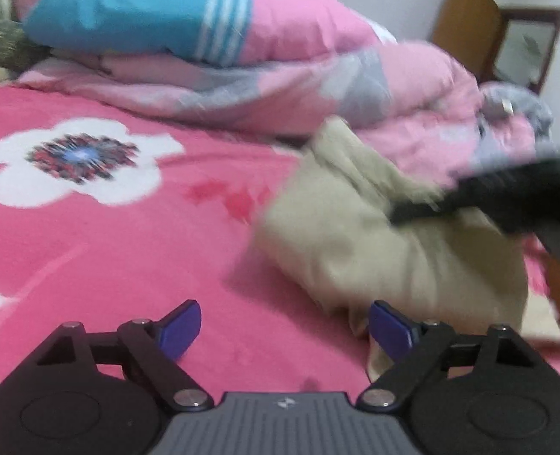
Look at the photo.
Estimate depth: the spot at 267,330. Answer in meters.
Approximately 0.197 meters.

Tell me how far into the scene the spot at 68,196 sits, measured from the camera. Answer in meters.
0.236 meters from the camera.

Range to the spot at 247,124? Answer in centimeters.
The depth is 51.0 centimeters.

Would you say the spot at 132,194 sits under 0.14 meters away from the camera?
No

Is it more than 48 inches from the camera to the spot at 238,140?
No

